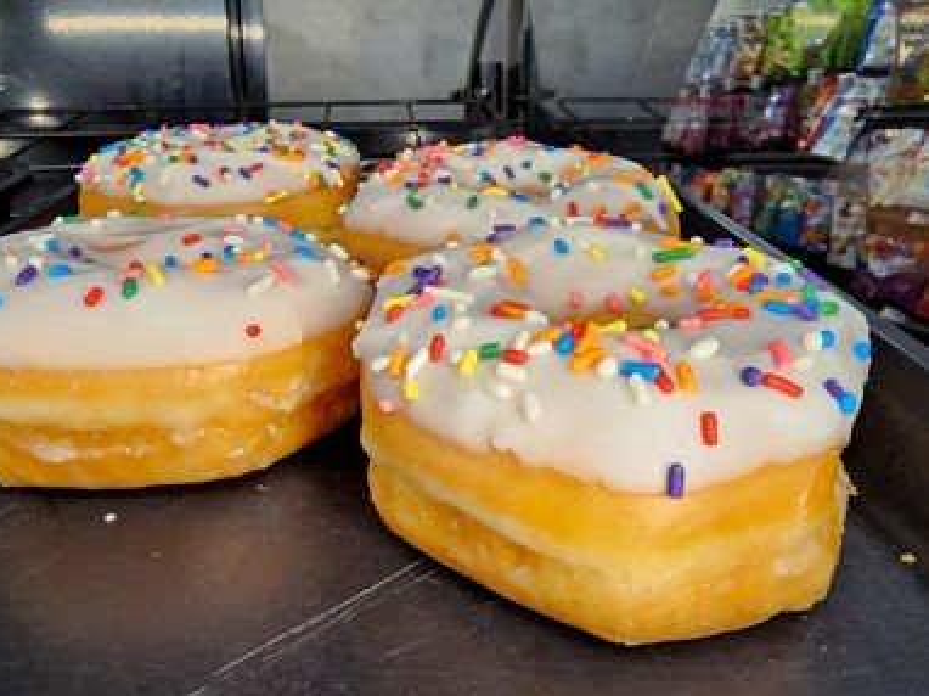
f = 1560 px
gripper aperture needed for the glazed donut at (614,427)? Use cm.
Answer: around 8.8 centimeters
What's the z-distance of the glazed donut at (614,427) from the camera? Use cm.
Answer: around 27.3 centimeters
